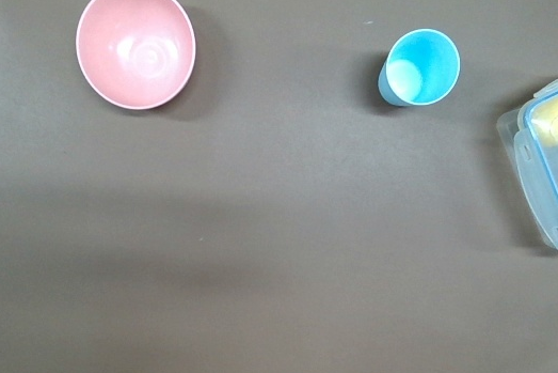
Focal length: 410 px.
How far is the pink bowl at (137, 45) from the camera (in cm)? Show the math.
Physical size ≈ 14.0 cm
Edges: (82, 72), (189, 19)
Size in pixels = sqrt((189 - 82)^2 + (72 - 19)^2) = 119 px
Depth = focal length * physical size / size in pixels = 410 * 14.0 / 119 = 48.2 cm
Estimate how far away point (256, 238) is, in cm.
55.4
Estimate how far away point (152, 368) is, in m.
0.589
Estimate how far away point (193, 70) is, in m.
0.520
